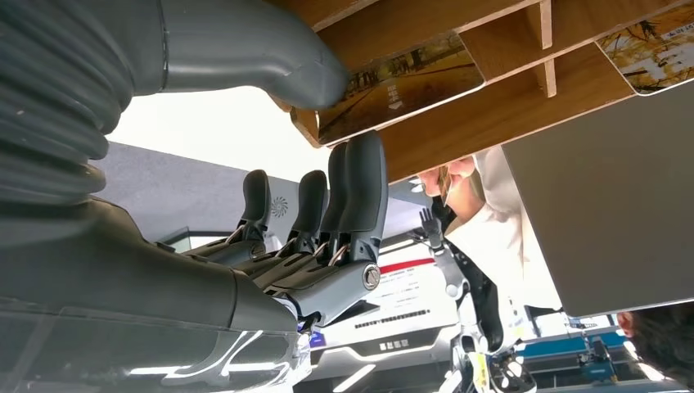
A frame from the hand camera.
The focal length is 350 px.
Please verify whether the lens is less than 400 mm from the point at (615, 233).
yes
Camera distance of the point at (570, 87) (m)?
approximately 0.156 m
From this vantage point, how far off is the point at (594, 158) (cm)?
approximately 26.5 cm
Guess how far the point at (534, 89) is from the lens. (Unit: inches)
approximately 6.4 in
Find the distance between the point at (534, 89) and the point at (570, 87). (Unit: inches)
approximately 0.6 in
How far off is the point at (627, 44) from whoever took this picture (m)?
approximately 0.123 m
